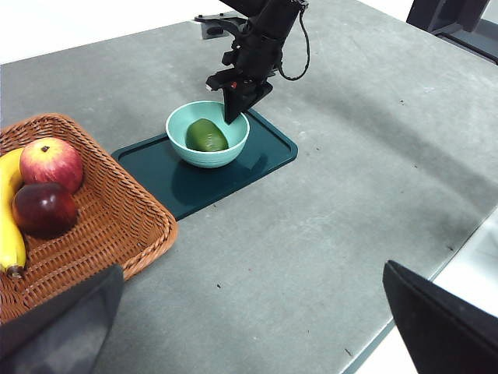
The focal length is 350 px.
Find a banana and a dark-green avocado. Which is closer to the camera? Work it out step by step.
Banana: pixel (12, 249), depth: about 37.8 cm
Dark-green avocado: pixel (205, 136), depth: about 52.9 cm
Comparison: 37.8 < 52.9
Closer: banana
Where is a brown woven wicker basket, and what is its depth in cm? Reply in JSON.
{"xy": [123, 227], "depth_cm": 44.7}
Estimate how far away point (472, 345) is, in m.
0.079
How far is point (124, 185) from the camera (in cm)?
43.3
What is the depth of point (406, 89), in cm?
76.4
